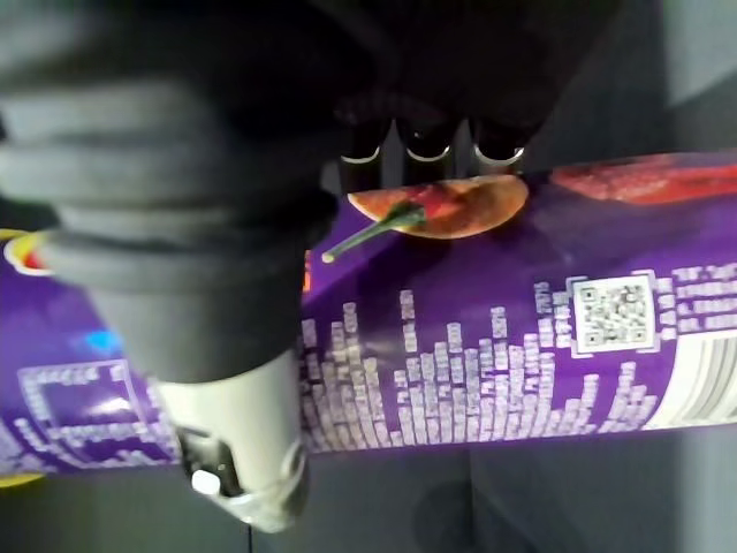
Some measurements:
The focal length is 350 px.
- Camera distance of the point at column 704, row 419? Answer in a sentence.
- Along the camera's viewing axis, the point at column 704, row 419 is 8.9 centimetres out.
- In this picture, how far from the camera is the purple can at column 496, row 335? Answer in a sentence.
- Seen from the camera, the purple can at column 496, row 335 lies at a depth of 7.9 centimetres.
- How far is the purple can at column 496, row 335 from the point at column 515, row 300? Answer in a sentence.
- The Euclidean distance from the purple can at column 496, row 335 to the point at column 515, row 300 measures 0.9 centimetres.
